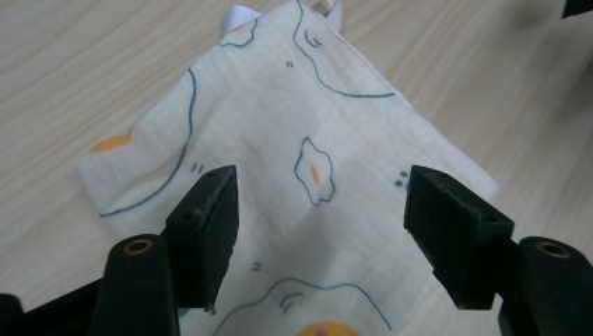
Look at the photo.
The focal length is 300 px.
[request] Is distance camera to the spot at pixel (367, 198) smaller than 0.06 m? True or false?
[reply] false
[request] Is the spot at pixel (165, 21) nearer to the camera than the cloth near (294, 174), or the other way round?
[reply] the cloth near (294, 174)
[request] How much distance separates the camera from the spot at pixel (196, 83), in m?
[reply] 0.149 m
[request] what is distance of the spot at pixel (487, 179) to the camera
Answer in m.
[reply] 0.148 m
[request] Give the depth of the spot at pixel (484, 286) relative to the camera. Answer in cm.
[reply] 7.2 cm
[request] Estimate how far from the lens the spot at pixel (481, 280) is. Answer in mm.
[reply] 71 mm
